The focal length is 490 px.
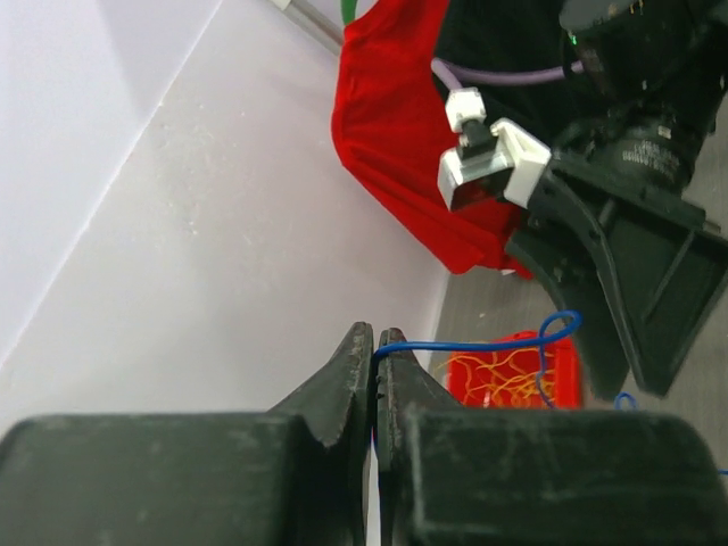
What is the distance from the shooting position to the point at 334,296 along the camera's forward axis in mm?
838

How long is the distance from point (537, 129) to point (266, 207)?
17.97 inches

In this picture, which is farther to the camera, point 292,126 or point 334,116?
point 292,126

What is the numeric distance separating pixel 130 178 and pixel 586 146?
0.60 meters

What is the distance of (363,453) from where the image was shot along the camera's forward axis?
3.52 inches

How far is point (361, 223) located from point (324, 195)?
0.09 metres

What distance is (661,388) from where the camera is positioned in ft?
0.73

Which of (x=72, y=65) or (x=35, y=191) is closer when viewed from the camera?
(x=35, y=191)

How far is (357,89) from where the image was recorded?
0.59 m

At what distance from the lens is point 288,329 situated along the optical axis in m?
0.78

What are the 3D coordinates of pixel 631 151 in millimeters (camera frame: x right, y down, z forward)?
(152, -69, 273)

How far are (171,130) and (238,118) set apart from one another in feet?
0.36

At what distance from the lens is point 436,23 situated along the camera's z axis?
26.58 inches

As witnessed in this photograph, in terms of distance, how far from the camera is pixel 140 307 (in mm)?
664

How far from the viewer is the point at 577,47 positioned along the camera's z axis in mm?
272

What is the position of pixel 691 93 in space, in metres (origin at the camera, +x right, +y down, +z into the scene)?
(0.191, -0.105, 0.278)

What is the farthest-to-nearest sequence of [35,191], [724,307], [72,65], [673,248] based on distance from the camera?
[72,65], [35,191], [724,307], [673,248]
